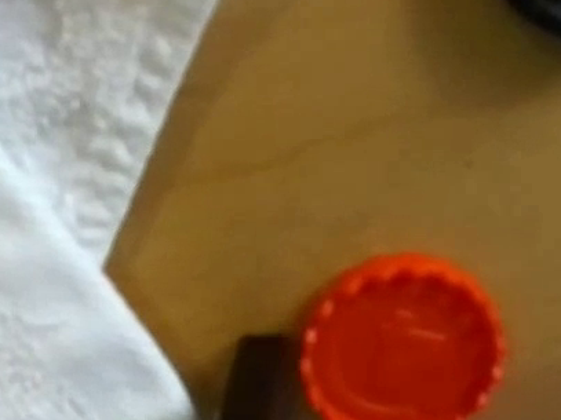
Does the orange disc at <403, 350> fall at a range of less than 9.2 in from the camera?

yes

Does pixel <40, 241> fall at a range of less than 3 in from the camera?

no

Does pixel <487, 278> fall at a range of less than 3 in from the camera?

no

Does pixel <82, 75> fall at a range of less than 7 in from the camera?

yes

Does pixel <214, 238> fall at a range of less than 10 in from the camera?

yes

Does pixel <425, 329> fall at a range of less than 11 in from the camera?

yes

